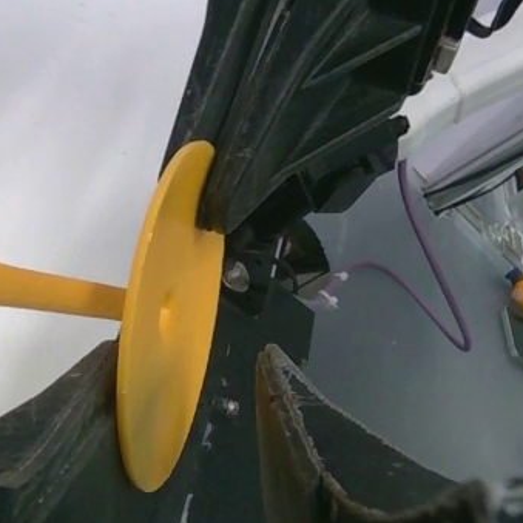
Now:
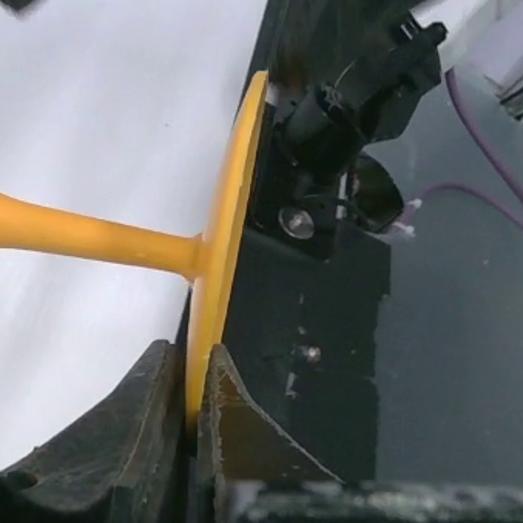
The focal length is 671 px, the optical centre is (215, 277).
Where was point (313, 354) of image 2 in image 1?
[232, 407]
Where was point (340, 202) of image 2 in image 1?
[275, 262]
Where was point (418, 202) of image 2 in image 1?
[345, 276]
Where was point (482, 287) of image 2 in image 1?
[388, 366]
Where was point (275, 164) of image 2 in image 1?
[222, 213]
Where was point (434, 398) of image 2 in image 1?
hidden
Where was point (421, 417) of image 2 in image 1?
hidden
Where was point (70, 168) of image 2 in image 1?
[23, 177]
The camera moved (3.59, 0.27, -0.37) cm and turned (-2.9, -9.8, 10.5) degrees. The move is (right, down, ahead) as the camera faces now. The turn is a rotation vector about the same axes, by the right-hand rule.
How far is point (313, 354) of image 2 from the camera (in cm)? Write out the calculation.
Same point in image 1: (232, 407)
Lens distortion: small
With the camera's turn undone = (232, 407) rotated by (2.9, 9.8, -10.5) degrees = (368, 359)
Shift in x = 368 − 313 = 55 px
Pixels from centre = 368 − 215 = 153 px
Depth = (focal length × move right − pixels from centre × move ahead) / shift = (671 × 3.59 − 153 × (-0.37)) / 55 = (2408.89 − (-56.61)) / 55 = 2465.5 / 55 = 44.8 cm
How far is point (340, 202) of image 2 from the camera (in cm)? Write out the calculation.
Same point in image 1: (275, 262)
Lens distortion: small
With the camera's turn undone = (275, 262) rotated by (2.9, 9.8, -10.5) degrees = (386, 205)
Shift in x = 386 − 340 = 46 px
Pixels from centre = 386 − 215 = 171 px
Depth = (focal length × move right − pixels from centre × move ahead) / shift = (671 × 3.59 − 171 × (-0.37)) / 46 = (2408.89 − (-63.27)) / 46 = 2472.16 / 46 = 53.7 cm
